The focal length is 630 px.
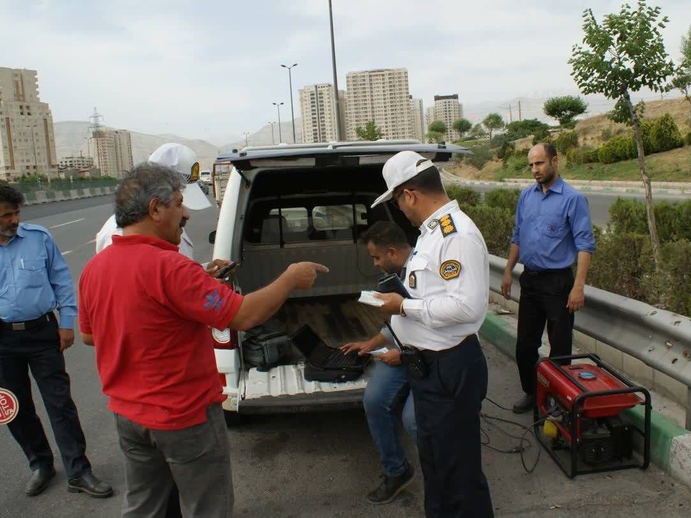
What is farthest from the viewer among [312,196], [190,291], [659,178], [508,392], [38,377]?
[659,178]

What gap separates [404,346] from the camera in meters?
2.85

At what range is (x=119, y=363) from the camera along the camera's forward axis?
225 centimetres

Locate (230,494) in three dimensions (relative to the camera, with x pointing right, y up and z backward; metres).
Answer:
(-0.44, -0.90, -2.41)

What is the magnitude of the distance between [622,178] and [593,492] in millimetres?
28186

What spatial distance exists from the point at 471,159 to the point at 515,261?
4836cm

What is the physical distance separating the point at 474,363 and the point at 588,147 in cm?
3889

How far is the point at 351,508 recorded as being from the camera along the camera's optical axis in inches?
132

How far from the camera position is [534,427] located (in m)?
3.98

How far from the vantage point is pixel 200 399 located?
2297 mm

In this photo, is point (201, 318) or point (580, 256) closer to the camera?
point (201, 318)

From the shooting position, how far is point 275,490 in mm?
3601

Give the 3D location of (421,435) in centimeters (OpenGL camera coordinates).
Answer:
(34, -80, -282)

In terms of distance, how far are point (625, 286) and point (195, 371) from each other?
427 cm

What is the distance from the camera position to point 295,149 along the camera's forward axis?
396cm

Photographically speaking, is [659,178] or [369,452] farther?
[659,178]

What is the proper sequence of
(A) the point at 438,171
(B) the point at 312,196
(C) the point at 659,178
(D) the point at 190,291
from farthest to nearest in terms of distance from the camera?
1. (C) the point at 659,178
2. (B) the point at 312,196
3. (A) the point at 438,171
4. (D) the point at 190,291

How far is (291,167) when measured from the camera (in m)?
3.97

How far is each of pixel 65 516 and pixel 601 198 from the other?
70.6ft

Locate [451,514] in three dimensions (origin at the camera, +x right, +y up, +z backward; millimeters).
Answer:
(480, -1157, -2834)

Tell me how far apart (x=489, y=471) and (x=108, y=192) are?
60.1 meters

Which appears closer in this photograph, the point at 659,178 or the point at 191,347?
the point at 191,347

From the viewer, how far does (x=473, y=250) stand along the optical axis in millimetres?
2599
